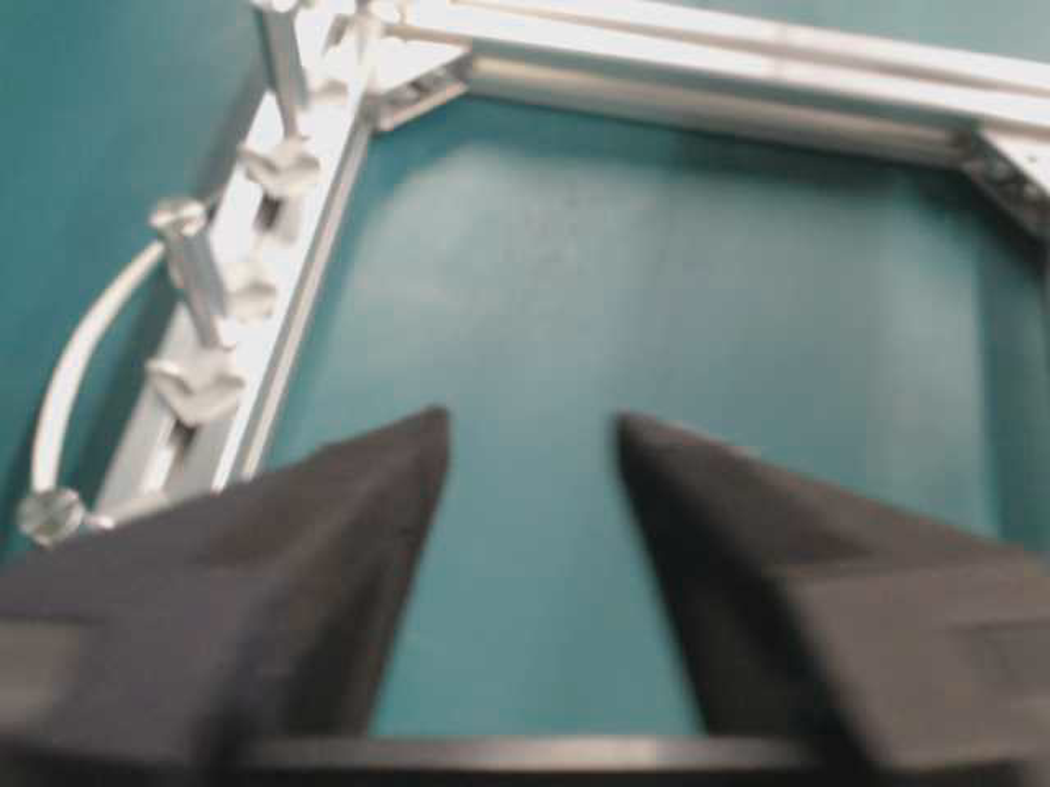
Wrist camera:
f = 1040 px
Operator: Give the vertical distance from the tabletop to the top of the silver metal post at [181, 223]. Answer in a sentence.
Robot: The top of the silver metal post at [181, 223] is 3 inches above the tabletop.
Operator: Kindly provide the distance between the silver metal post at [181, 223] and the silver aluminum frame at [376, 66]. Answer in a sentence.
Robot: The distance of the silver metal post at [181, 223] from the silver aluminum frame at [376, 66] is about 5 inches.
